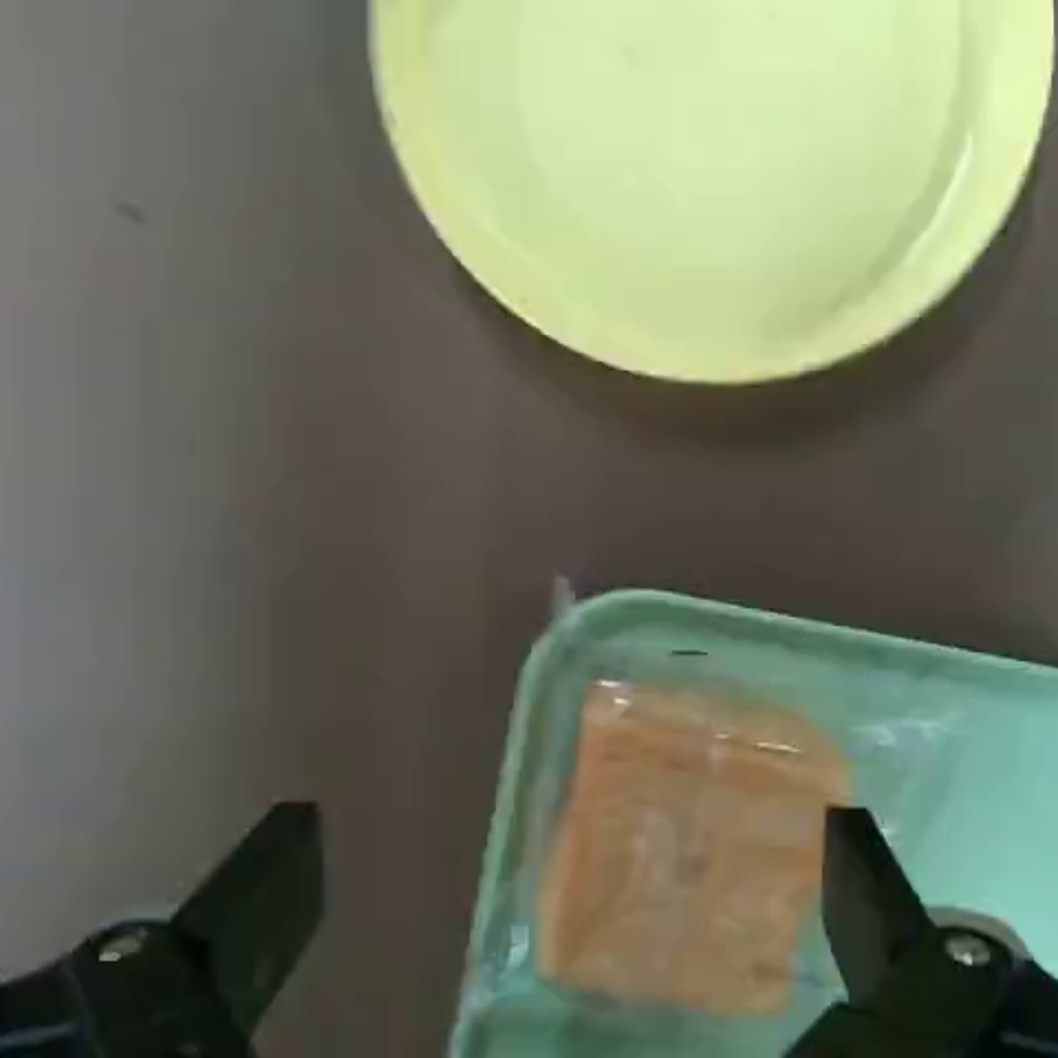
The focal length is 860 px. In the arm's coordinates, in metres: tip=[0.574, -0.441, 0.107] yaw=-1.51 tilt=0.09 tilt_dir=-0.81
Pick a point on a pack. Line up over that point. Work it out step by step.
Pack: at (686, 847)
Going straight down, the gripper lands at: (578, 714)
Offset right in the image ≈ 0.027 m
Offset up in the image ≈ -0.032 m
Image right, in the arm's axes = (cos(yaw), sin(yaw)) = (cos(-1.51), sin(-1.51)) = (0.061, -0.998)
Image up, in the arm's axes = (-sin(yaw), cos(yaw)) = (0.998, 0.061)
Move = offset right × image right + offset up × image up = 0.027 × (0.061, -0.998) + (-0.032) × (0.998, 0.061) = (-0.030, -0.029) m
Target = tip + move = (0.574, -0.441) + (-0.030, -0.029) = (0.544, -0.470) m
Length of the move = √((-0.030)² + (-0.029)²) = 0.042 m
Lined up before moving (within 0.02 m)? 0.042 ≥ 0.02, so no
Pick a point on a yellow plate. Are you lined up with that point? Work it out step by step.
Yellow plate: at (708, 157)
Going straight down, the gripper lands at: (578, 714)
Offset right in the image ≈ 0.039 m
Offset up in the image ≈ 0.156 m
Image right, in the arm's axes = (cos(yaw), sin(yaw)) = (cos(-1.51), sin(-1.51)) = (0.061, -0.998)
Image up, in the arm's axes = (-sin(yaw), cos(yaw)) = (0.998, 0.061)
Move = offset right × image right + offset up × image up = 0.039 × (0.061, -0.998) + 0.156 × (0.998, 0.061) = (0.158, -0.029) m
Target = tip + move = (0.574, -0.441) + (0.158, -0.029) = (0.732, -0.470) m
Length of the move = √(0.158² + (-0.029)²) = 0.161 m
Lined up (within 0.02 m)? 0.161 ≥ 0.02, so no
